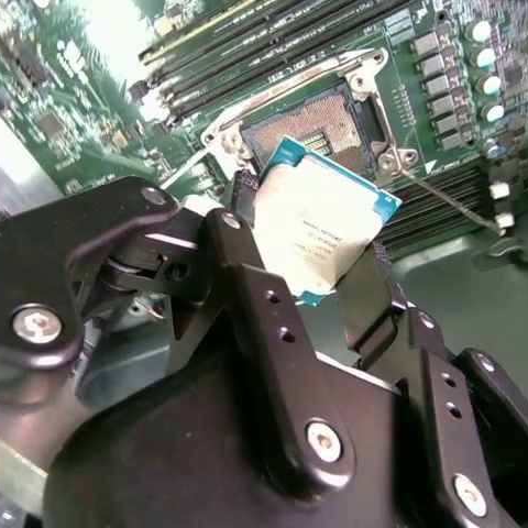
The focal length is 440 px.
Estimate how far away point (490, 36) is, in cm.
19.9
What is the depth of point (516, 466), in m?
0.09
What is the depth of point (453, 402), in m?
0.09
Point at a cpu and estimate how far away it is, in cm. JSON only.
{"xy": [321, 224], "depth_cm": 14.4}
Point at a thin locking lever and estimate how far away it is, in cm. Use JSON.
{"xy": [450, 202], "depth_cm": 24.6}
